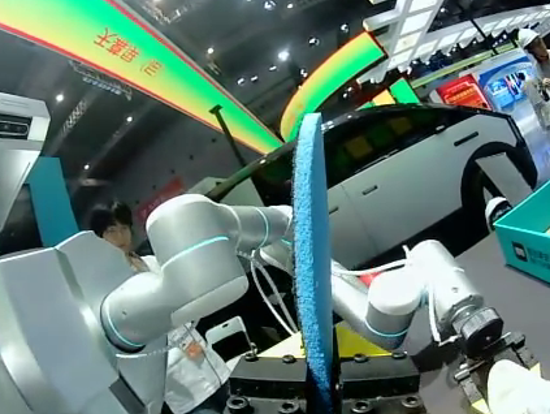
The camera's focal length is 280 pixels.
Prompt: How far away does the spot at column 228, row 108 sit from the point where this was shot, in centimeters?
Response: 646 cm

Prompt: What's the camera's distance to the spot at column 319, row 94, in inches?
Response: 259 in

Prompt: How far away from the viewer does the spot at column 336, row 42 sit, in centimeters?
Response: 667 cm

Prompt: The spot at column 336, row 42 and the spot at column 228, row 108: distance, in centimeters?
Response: 355 cm

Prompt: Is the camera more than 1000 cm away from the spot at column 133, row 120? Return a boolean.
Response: false

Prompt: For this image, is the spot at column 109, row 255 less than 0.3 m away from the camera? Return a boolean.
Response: false

